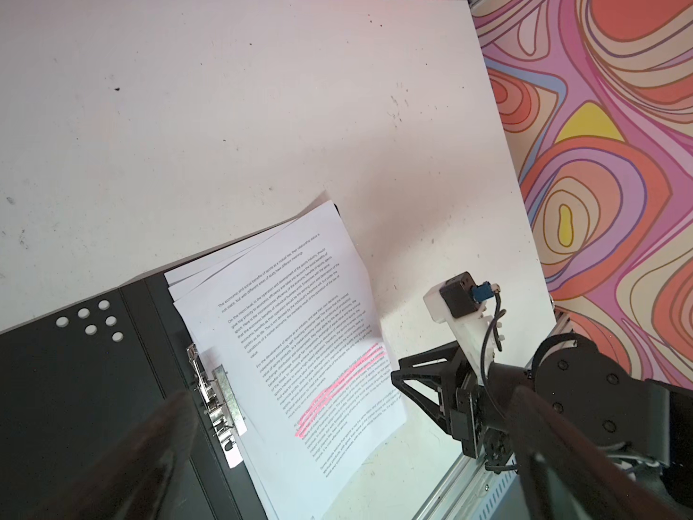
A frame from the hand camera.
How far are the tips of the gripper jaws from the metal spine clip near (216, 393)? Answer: The fingertips are 285mm from the metal spine clip near (216, 393).
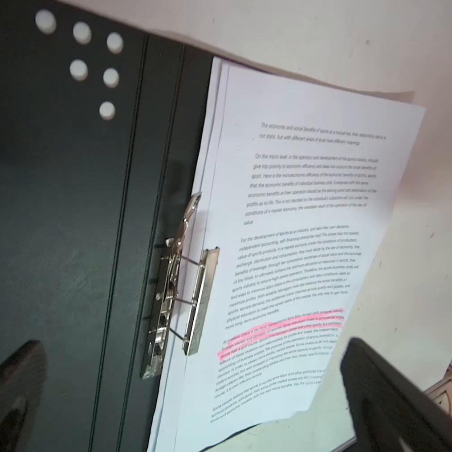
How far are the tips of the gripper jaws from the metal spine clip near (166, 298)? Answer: The fingertips are 97mm from the metal spine clip near (166, 298).
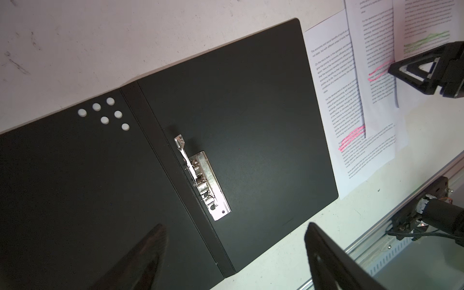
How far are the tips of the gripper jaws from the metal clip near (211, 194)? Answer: The fingertips are 144mm from the metal clip near (211, 194).
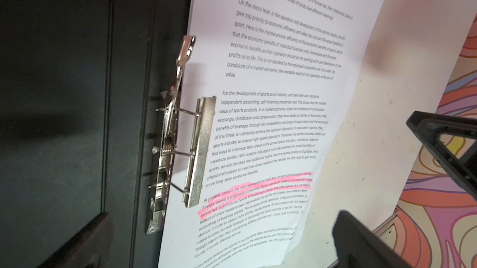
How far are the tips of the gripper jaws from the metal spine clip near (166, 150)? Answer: The fingertips are 60mm from the metal spine clip near (166, 150).
